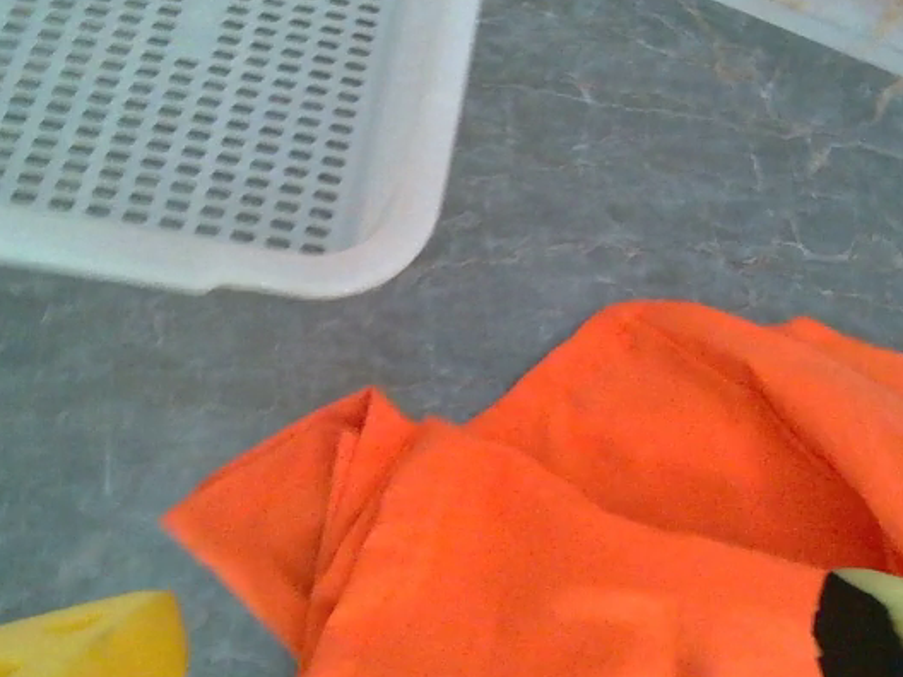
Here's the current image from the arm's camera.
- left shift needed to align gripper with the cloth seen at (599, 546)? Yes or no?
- No
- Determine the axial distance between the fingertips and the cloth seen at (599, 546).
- About 12.9 cm, forward only.
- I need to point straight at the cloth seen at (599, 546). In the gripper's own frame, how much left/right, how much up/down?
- It's 3.9 cm right and 10.2 cm down in the gripper's frame.
